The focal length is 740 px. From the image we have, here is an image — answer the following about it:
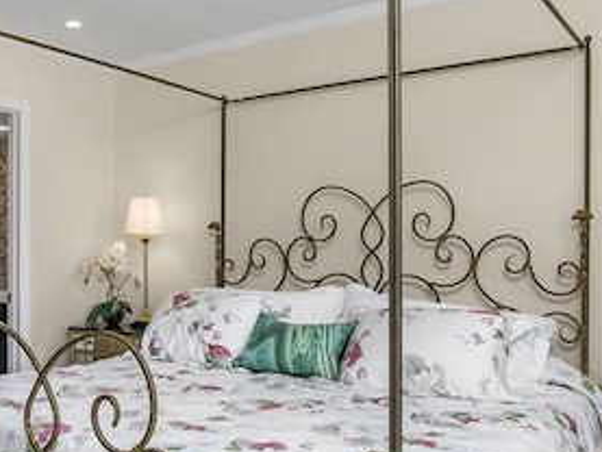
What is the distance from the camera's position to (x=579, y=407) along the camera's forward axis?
277 cm

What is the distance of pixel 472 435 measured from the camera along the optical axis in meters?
2.18

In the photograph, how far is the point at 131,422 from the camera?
216cm

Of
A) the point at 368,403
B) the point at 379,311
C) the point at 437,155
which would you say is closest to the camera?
the point at 368,403

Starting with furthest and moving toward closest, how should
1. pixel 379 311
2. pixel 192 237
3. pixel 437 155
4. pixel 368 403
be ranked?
pixel 192 237 > pixel 437 155 > pixel 379 311 > pixel 368 403

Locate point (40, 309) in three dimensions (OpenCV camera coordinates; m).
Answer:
(-1.59, 0.51, 4.32)

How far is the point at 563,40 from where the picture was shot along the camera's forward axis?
349cm

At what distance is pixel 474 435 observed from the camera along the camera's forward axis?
7.14 ft

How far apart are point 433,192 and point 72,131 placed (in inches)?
90.2

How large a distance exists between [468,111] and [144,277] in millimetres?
2222

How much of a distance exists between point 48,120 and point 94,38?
58 centimetres

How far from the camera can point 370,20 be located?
3900mm

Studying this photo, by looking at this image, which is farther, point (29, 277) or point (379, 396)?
point (29, 277)

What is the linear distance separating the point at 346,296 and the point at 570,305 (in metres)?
0.96

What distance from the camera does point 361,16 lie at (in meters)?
3.91

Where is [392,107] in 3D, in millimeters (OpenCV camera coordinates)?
(176, -236, 1529)

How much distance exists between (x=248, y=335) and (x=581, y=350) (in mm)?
1412

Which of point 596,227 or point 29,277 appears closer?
point 596,227

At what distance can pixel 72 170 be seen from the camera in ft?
15.0

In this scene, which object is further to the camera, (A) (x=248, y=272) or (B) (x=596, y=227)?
(A) (x=248, y=272)

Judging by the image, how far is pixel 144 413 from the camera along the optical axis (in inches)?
89.8

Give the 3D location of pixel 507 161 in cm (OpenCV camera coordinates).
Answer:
(93, -29, 355)

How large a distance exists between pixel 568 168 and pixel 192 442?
222cm
